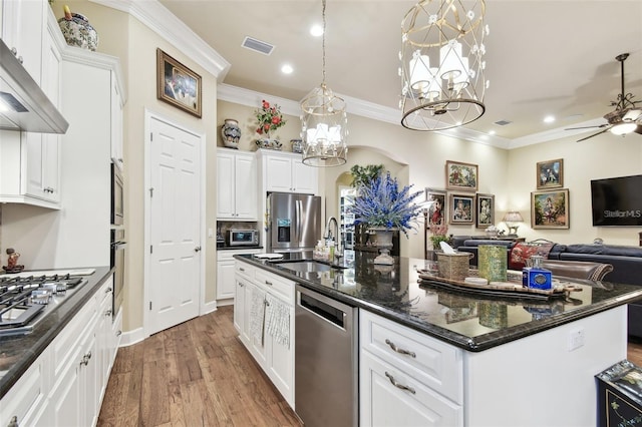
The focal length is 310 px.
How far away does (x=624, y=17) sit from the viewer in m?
3.41

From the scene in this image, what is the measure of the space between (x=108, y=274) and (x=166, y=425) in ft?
3.42

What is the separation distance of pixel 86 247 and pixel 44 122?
1.02m

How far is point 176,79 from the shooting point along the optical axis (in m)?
3.78

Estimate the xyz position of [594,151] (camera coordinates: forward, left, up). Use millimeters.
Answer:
(6703, -5912, 1334)

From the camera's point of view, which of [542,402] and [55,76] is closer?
[542,402]

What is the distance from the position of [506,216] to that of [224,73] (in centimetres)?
739

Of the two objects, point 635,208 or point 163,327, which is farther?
point 635,208

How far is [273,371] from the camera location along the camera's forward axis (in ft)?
7.33

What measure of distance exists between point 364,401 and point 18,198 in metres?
2.09

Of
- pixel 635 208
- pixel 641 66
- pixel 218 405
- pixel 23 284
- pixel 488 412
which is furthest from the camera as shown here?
pixel 635 208

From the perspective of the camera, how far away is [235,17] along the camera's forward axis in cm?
346

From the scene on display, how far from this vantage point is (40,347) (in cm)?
93

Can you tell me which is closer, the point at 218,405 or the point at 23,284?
the point at 23,284

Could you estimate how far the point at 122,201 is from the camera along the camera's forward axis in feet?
10.1

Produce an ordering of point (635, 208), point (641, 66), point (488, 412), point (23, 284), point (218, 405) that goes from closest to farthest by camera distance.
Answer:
point (488, 412)
point (23, 284)
point (218, 405)
point (641, 66)
point (635, 208)

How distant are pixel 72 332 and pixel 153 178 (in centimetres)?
250

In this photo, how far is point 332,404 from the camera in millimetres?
1532

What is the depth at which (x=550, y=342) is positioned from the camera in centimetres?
113

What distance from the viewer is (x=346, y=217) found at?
340 inches

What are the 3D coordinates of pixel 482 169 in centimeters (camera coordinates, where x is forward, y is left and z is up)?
(781, -406, 110)

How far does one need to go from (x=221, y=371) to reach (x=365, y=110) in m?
4.98

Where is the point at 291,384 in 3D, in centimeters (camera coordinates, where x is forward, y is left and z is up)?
(195, 19, -108)
